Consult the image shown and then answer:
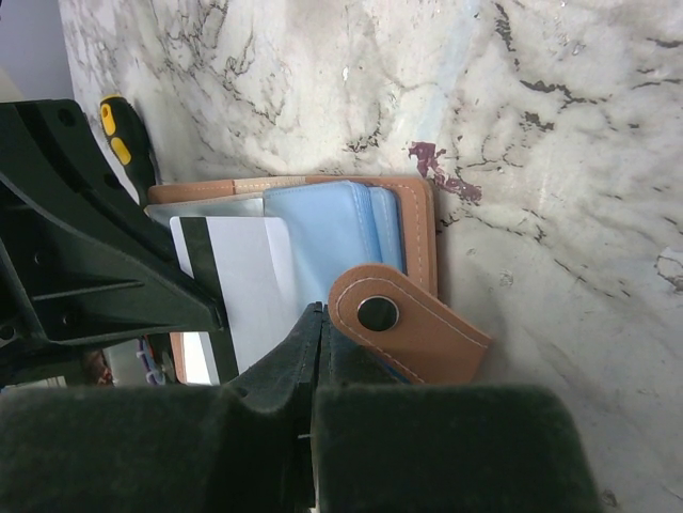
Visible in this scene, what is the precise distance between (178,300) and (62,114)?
0.098 m

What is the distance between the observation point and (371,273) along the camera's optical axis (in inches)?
3.69

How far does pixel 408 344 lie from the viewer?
98 mm

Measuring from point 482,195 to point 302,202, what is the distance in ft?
0.209

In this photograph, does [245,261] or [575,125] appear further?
[245,261]

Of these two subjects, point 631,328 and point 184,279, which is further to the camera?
point 184,279

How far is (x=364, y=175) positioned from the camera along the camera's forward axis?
0.131 meters

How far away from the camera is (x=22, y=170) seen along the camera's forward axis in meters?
0.159

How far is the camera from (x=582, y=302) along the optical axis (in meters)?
0.088

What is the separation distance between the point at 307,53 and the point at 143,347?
457 millimetres

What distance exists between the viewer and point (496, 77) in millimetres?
91

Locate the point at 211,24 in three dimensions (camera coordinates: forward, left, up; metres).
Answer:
(0.185, 0.060, 0.105)

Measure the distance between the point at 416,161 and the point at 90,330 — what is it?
0.533 ft

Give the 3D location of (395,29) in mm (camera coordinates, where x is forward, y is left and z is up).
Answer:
(109, -13, 60)

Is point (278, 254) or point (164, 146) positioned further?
point (164, 146)

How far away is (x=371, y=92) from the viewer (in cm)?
12.1

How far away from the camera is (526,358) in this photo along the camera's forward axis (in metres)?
0.102

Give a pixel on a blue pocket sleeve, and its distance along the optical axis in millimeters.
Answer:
(327,246), 141 millimeters
